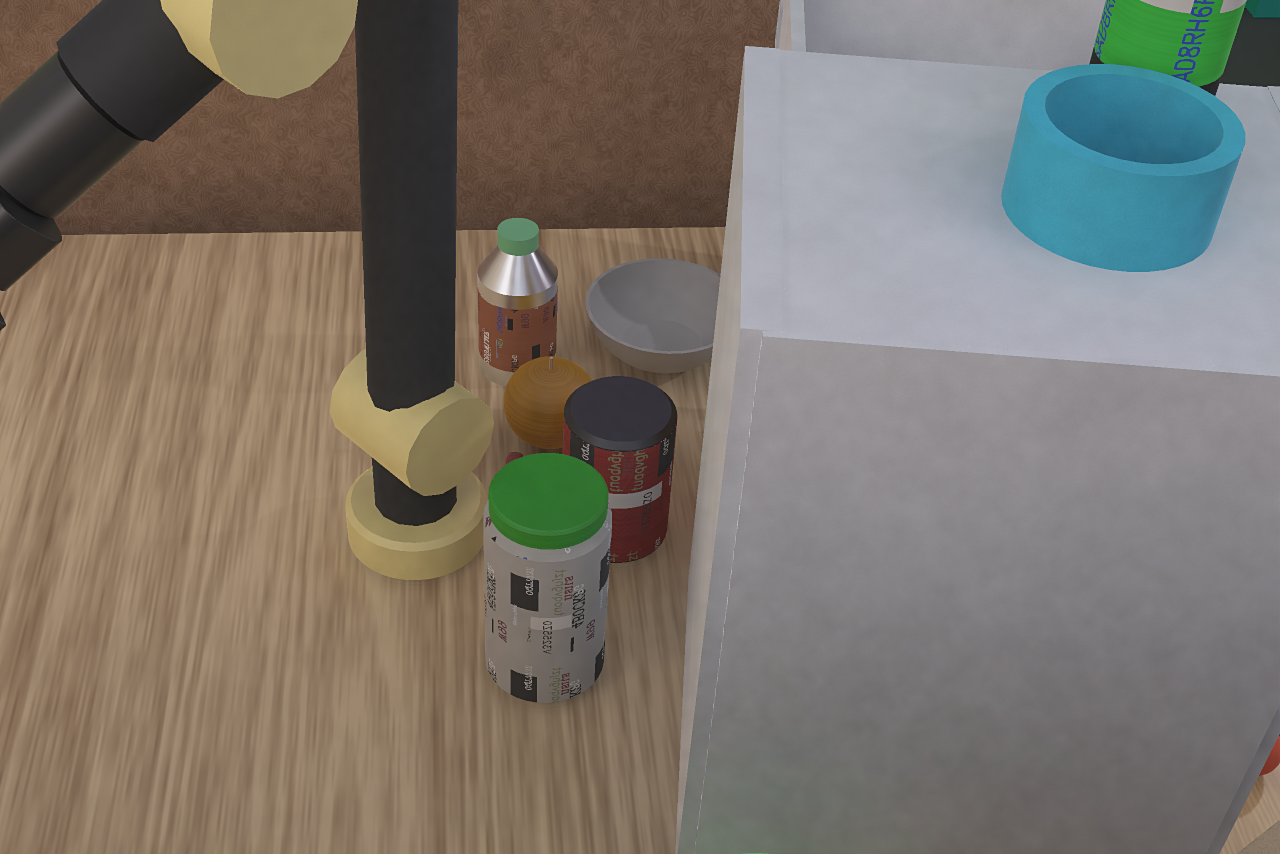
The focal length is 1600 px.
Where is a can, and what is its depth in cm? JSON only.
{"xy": [626, 456], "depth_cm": 101.6}
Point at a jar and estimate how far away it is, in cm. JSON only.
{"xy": [546, 576], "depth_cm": 91.0}
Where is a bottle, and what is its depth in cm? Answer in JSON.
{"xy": [516, 302], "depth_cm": 116.7}
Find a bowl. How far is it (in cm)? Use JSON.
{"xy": [656, 313], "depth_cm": 128.6}
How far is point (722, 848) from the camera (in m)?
0.87
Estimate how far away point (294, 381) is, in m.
1.21
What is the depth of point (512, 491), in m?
0.92
